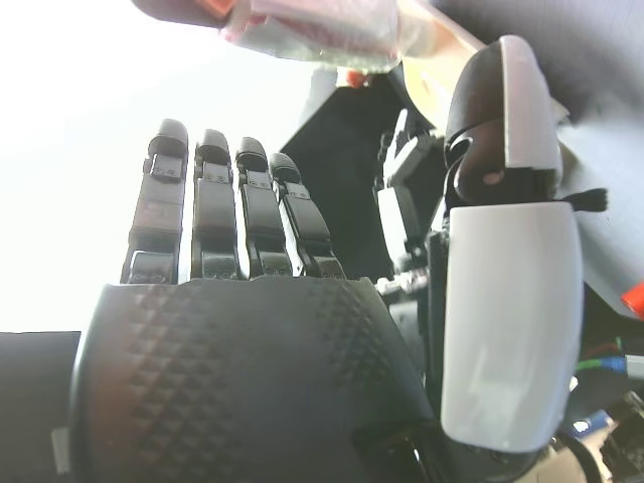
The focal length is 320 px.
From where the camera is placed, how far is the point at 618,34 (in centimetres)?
13.9

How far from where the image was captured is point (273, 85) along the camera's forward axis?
0.537 m

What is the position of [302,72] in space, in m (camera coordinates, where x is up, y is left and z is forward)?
(0.321, 0.037, 0.544)

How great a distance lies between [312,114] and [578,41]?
0.490 m

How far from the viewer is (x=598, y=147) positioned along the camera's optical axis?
0.213 m

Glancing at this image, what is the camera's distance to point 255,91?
1.744ft

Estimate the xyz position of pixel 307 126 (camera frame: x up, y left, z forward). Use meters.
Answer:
(0.256, 0.032, 0.615)

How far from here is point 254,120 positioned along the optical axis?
55.6 centimetres

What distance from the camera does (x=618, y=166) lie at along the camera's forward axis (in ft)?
0.681

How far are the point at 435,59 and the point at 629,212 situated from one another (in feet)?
0.657

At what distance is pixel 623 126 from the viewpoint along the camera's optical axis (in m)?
0.175

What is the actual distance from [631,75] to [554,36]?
0.051 m

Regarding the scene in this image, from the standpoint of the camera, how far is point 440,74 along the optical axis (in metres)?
0.194

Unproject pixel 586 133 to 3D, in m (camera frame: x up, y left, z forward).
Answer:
(0.088, -0.183, 0.213)

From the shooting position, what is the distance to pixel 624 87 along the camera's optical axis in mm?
154
